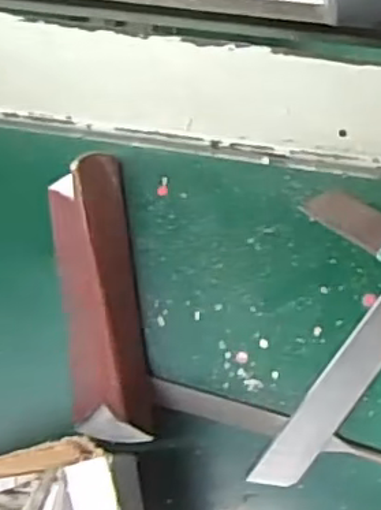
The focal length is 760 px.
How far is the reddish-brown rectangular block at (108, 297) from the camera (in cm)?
30.9
